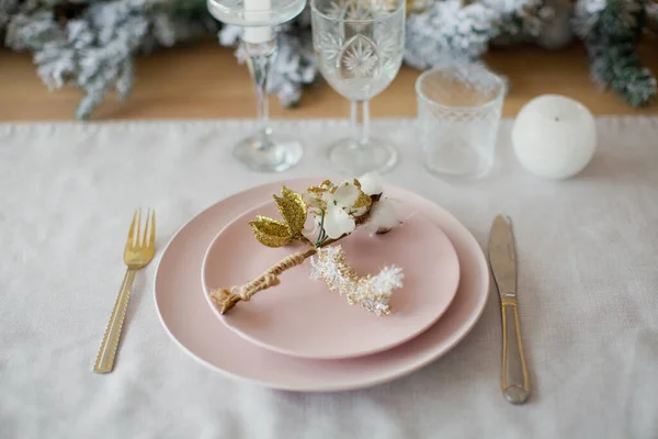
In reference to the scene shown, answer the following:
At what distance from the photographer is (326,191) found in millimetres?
766

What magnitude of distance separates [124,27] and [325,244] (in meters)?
0.62

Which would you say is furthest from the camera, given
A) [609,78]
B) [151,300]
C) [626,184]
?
[609,78]

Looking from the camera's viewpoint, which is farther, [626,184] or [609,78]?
[609,78]

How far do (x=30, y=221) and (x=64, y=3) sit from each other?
1.61ft

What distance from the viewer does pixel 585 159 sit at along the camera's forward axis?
0.96 meters

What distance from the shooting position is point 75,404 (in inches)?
27.3

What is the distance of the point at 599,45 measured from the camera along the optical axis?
120cm

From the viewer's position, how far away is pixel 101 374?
73cm

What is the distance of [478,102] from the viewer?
1.03 metres

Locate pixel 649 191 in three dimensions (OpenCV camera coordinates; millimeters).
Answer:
(419, -37, 953)

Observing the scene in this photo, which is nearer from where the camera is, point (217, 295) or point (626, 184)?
point (217, 295)

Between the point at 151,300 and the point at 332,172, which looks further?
the point at 332,172

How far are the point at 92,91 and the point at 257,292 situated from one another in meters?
0.56

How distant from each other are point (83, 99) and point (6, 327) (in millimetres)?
462

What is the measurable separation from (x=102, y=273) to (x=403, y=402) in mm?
385

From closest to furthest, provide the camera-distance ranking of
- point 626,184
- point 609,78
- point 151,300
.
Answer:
point 151,300
point 626,184
point 609,78

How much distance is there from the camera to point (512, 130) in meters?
1.02

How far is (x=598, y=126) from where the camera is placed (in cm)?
107

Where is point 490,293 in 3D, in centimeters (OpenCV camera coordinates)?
(18, 8, 79)

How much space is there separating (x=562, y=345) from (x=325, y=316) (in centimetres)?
24

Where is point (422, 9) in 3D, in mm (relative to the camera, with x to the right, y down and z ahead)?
(151, -339, 1176)

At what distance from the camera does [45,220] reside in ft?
3.06
